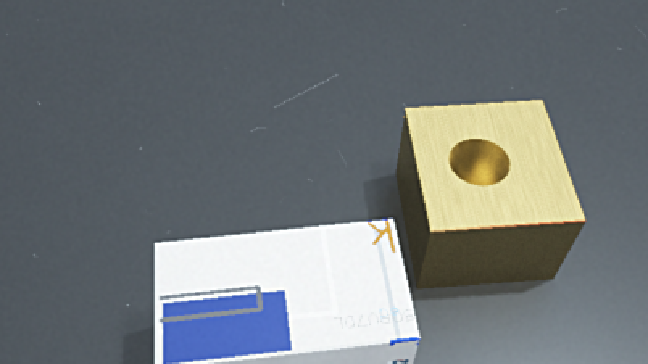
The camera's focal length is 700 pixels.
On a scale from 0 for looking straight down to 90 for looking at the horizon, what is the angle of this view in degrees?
38 deg
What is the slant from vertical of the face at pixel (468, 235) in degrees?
2 deg
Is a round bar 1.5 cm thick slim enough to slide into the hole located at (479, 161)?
yep
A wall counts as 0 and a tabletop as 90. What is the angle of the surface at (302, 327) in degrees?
90 deg
